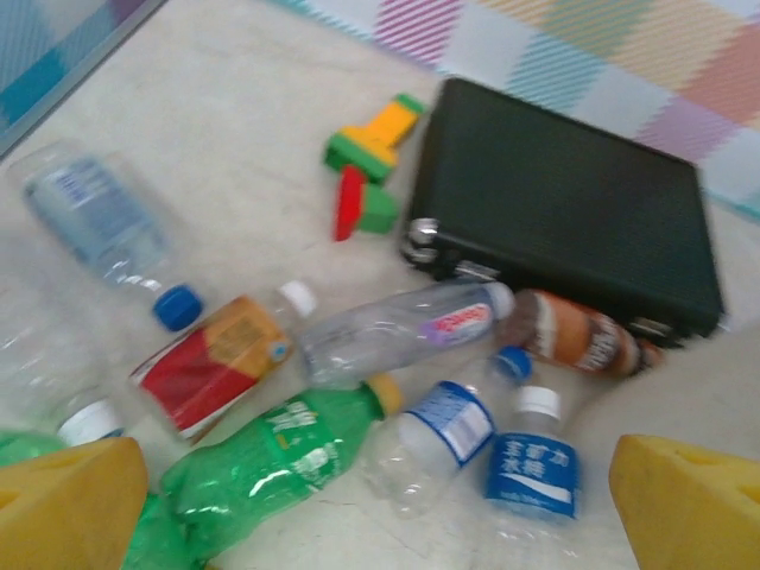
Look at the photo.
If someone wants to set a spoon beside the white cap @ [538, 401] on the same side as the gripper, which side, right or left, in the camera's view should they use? left
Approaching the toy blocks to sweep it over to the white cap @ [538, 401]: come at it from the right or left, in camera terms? left
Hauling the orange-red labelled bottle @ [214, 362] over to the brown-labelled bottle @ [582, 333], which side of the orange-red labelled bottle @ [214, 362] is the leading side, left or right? right
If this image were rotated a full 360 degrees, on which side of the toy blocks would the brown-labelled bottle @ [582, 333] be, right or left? right
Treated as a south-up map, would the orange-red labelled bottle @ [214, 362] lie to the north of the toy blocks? yes
